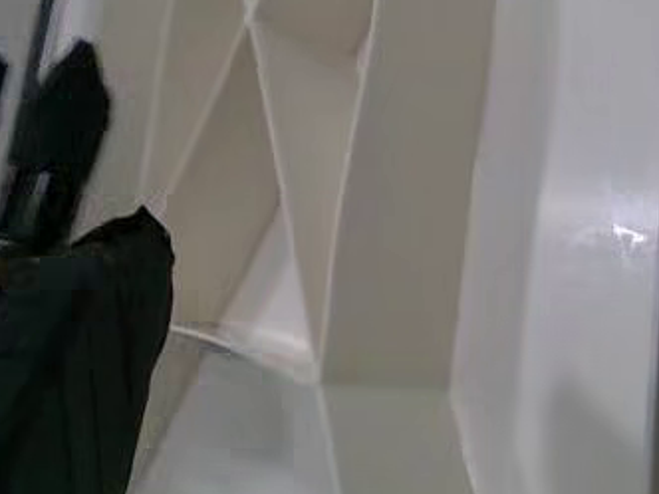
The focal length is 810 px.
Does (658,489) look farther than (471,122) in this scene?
No

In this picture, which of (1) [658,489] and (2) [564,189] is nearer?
(1) [658,489]

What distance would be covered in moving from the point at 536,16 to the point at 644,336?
0.064 meters

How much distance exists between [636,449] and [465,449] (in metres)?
0.046

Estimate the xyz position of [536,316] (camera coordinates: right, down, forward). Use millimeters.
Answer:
(35, 11, 136)

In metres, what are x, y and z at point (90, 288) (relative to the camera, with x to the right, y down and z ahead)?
(-0.023, 0.004, 0.081)

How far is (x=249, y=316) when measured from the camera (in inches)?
9.48

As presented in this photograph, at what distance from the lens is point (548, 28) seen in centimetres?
14.1

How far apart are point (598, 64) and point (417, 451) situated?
7.4cm

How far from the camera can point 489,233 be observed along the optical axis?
0.495 feet

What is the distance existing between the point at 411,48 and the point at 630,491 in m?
0.085

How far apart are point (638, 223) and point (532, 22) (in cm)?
4.9

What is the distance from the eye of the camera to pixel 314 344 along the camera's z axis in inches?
6.29

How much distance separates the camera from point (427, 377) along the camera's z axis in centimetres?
15.7

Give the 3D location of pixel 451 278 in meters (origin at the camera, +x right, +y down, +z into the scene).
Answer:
(0.024, 0.006, 0.157)

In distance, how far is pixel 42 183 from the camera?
276mm

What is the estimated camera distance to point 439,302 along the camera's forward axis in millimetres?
156

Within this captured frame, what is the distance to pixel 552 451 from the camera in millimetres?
129

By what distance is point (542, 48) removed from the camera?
142 millimetres
